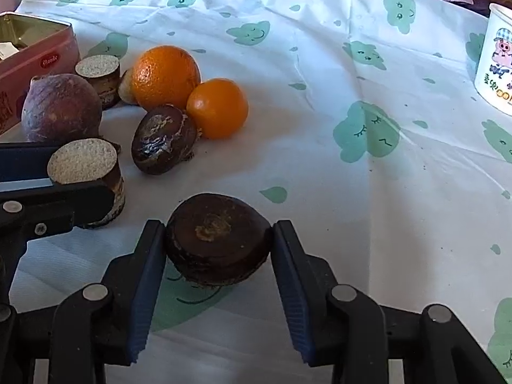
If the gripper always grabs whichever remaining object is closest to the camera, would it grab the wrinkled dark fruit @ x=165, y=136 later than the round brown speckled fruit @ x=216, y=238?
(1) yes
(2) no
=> (1)
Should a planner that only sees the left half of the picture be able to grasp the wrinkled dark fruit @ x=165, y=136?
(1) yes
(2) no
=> (1)
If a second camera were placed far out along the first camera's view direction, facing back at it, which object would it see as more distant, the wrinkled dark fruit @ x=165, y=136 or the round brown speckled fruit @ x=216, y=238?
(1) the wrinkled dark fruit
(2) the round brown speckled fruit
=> (2)
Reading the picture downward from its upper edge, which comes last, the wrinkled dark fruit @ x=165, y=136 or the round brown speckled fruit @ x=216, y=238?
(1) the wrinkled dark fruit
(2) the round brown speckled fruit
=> (2)
